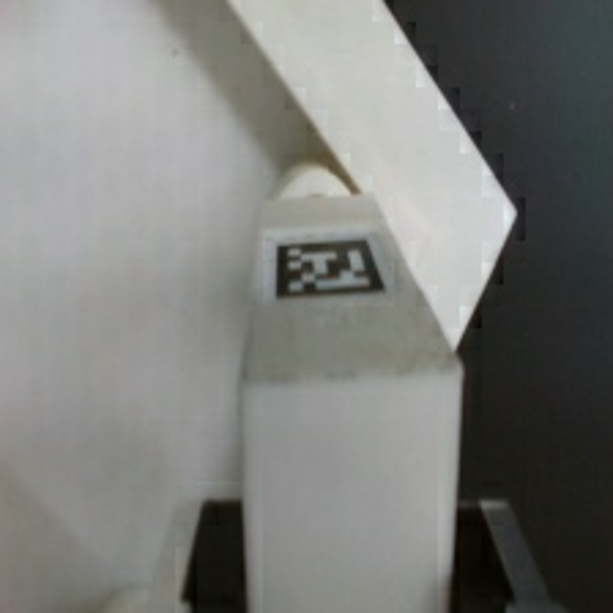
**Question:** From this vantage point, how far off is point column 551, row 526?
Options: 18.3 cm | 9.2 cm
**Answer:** 18.3 cm

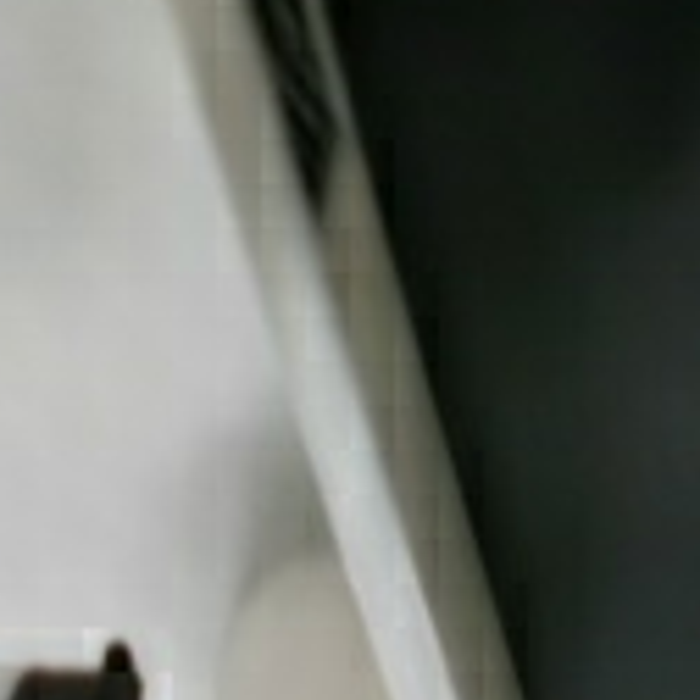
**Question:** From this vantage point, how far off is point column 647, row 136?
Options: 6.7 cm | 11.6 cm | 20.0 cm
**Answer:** 11.6 cm

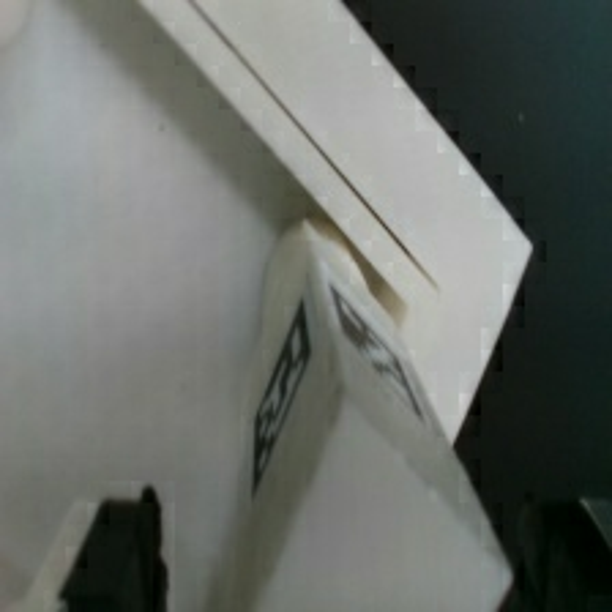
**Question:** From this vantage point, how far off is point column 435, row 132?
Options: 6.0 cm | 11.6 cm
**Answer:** 11.6 cm

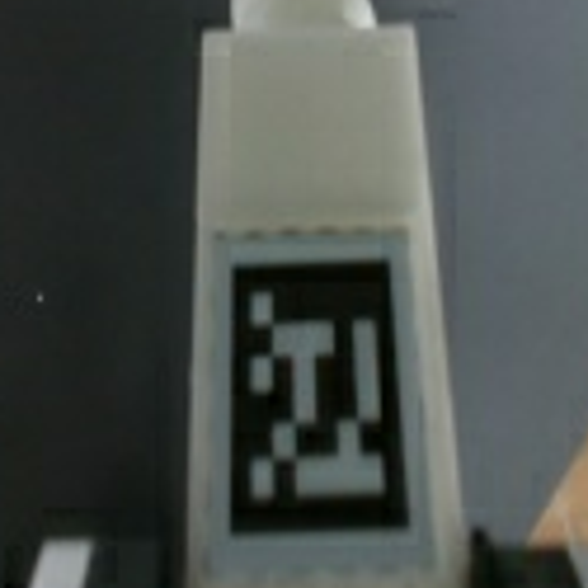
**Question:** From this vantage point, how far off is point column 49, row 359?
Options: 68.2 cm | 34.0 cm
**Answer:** 34.0 cm

